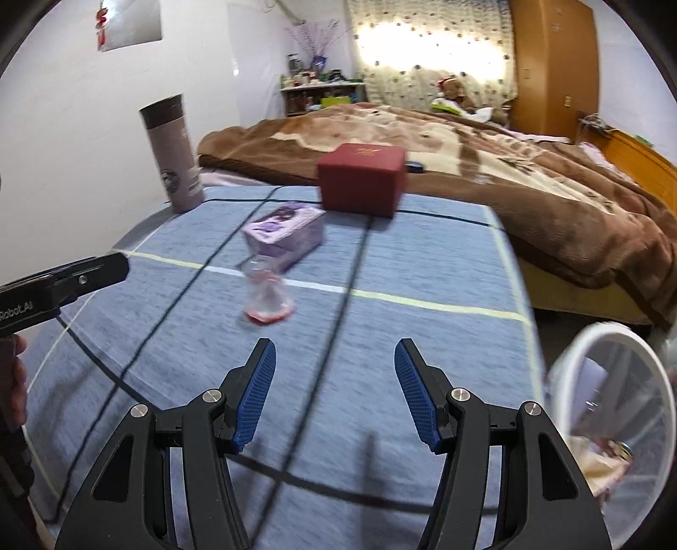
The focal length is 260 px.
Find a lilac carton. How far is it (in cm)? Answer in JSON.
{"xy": [292, 229], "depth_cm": 23.8}
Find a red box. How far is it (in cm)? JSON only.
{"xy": [360, 178], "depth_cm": 28.2}
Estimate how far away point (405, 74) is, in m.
1.795
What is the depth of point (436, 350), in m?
0.171
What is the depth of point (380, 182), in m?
0.277
